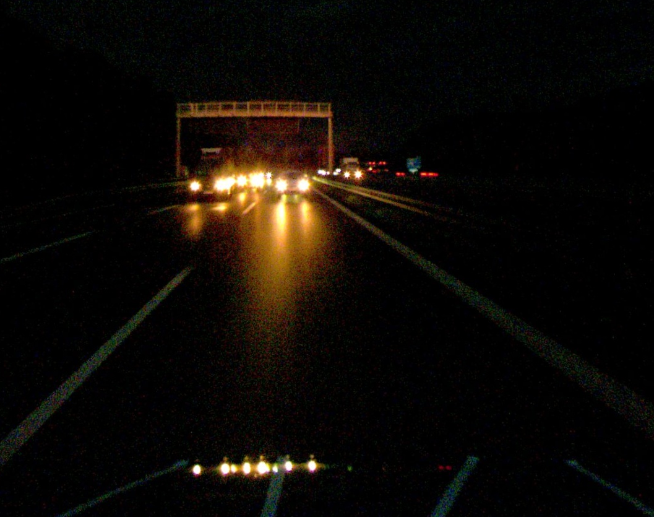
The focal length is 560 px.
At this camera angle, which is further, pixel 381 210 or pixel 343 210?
pixel 343 210

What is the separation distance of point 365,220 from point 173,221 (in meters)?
6.40

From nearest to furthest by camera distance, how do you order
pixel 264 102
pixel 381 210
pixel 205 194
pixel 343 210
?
pixel 381 210, pixel 343 210, pixel 205 194, pixel 264 102

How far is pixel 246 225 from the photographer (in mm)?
16786

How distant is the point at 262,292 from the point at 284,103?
5427cm

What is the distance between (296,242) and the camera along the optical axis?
12.8m

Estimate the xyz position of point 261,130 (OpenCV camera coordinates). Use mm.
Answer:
(-7054, -13790, 59894)

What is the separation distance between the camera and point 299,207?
23.9 meters

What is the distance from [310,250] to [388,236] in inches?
109

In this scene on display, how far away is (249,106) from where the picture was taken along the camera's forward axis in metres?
58.2

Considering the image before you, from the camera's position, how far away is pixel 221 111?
58043mm

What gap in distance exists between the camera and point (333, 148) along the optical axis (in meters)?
59.3

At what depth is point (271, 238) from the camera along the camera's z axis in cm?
1385

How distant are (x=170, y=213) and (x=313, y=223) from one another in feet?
24.6

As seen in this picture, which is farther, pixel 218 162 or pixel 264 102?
pixel 264 102

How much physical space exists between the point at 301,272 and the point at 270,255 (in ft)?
6.49

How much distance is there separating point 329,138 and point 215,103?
13.6 m

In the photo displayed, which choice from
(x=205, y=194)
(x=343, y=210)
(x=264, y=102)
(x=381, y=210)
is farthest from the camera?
(x=264, y=102)

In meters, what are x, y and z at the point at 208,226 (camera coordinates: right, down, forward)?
(-3.55, -0.94, 16.73)

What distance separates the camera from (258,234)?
14.5m

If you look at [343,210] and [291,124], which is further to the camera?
[291,124]

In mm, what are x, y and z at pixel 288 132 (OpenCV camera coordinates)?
(-4274, -14146, 62790)

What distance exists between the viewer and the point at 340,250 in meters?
11.5
